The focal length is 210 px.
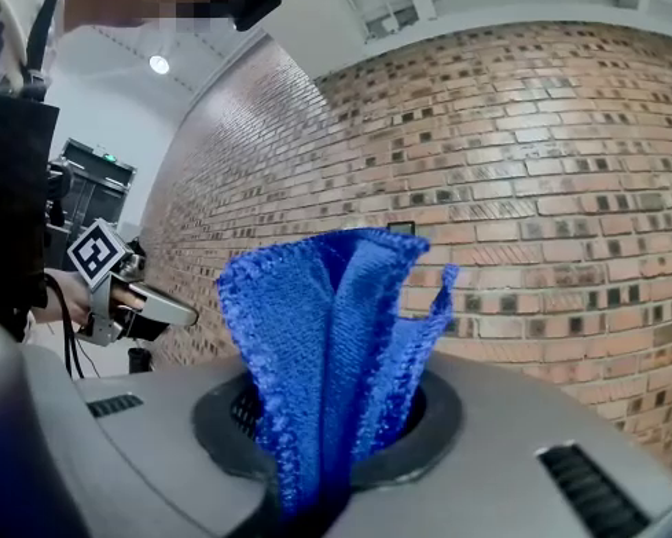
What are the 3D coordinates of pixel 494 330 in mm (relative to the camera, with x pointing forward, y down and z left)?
(473, 177, -416)

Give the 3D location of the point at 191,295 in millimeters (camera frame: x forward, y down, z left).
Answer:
(1402, 222, 1078)

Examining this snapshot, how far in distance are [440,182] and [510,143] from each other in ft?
0.892

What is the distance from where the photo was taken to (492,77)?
18.63 inches

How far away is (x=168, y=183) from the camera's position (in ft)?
9.316

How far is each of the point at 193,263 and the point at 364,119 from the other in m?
1.583

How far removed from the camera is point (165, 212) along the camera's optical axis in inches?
96.10

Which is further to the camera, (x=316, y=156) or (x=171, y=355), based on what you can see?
(x=171, y=355)

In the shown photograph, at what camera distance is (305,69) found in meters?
0.970

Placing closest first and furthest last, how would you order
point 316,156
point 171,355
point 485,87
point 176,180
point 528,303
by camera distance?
1. point 528,303
2. point 485,87
3. point 316,156
4. point 171,355
5. point 176,180

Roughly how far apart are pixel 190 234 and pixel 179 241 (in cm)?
30.7

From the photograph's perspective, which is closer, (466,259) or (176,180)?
(466,259)

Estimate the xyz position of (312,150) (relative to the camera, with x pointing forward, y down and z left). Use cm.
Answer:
(91.7, -57.9, 11.9)

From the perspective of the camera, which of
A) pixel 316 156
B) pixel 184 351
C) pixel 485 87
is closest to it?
pixel 485 87

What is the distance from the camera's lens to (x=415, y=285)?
595 mm

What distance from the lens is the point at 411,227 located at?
60.4 cm

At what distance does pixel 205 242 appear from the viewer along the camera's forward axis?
1400 mm

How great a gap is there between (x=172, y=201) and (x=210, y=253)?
1866 mm

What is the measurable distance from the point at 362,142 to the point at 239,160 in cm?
106.0

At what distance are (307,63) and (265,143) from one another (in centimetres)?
59.4

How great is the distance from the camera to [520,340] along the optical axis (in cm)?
43.4

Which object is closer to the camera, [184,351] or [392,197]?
[392,197]

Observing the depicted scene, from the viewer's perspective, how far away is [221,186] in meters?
1.427
